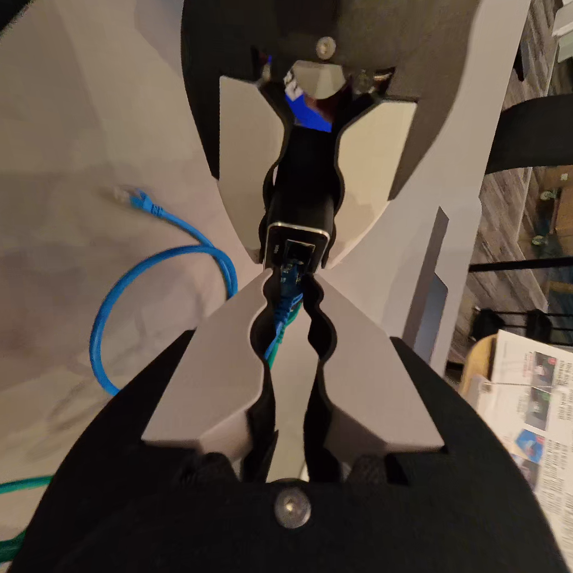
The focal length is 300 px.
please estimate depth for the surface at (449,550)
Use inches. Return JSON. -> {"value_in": 1.7}
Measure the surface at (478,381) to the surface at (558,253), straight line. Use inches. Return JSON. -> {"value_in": 160.9}
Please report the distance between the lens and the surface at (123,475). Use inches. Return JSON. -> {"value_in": 2.2}
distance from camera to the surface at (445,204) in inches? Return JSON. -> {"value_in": 25.2}
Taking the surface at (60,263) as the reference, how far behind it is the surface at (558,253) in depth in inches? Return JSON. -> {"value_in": 119.3}
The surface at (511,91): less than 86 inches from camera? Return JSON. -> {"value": false}
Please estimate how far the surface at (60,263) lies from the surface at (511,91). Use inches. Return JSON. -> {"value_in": 153.6}
